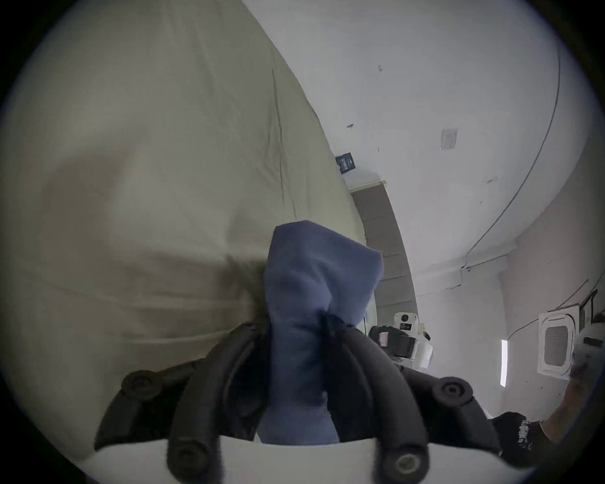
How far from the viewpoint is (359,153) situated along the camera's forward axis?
122.1cm

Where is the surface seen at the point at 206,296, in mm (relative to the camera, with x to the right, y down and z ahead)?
(-60, 35, 103)

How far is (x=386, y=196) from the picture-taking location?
1361 mm

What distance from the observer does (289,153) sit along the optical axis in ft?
0.986

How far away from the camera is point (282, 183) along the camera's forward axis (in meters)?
0.247

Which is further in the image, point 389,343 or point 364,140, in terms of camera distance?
point 364,140

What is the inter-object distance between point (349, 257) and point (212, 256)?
9.0 cm

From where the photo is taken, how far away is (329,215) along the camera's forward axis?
481 mm

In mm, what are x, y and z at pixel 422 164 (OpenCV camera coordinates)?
(1044, -671, 1281)

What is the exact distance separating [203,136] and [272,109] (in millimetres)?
212

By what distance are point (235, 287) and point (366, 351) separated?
0.100m

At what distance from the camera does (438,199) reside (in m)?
1.708

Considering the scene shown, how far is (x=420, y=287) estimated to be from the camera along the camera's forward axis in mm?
4417

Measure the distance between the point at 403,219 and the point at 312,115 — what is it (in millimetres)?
1841

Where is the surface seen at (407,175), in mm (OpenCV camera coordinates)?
(952, -597, 1417)

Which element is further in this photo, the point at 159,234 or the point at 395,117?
the point at 395,117

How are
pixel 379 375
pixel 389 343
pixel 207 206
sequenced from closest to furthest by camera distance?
pixel 379 375 → pixel 207 206 → pixel 389 343

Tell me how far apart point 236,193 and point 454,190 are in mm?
2307

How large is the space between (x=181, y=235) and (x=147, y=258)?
27 mm

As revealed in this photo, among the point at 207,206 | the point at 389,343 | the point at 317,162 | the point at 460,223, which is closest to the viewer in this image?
the point at 207,206

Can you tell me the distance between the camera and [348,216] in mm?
886

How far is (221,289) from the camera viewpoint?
0.379ft

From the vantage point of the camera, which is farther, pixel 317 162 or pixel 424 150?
pixel 424 150
